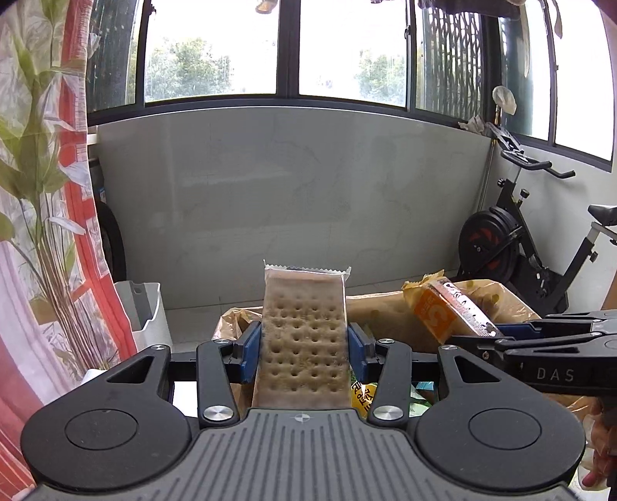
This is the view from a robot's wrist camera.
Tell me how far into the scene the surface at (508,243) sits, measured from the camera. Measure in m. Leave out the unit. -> 1.27
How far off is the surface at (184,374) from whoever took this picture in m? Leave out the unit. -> 0.09
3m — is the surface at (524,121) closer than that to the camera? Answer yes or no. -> Yes
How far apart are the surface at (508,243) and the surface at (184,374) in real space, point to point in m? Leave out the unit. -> 1.65
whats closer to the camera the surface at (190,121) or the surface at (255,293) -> surface at (190,121)
